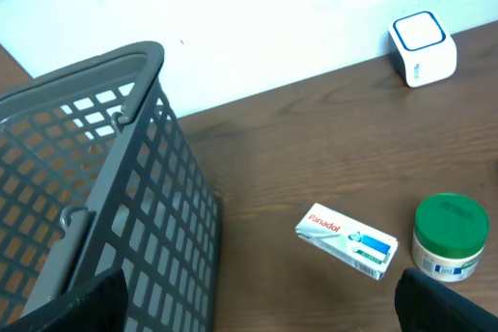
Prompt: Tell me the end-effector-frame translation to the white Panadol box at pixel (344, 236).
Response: right: 4.1 inches; down: 6.8 inches; forward: 9.8 inches

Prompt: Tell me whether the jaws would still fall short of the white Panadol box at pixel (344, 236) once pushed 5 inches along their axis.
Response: yes

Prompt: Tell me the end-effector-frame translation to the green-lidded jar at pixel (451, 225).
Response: right: 7.4 inches; down: 4.3 inches; forward: 7.2 inches

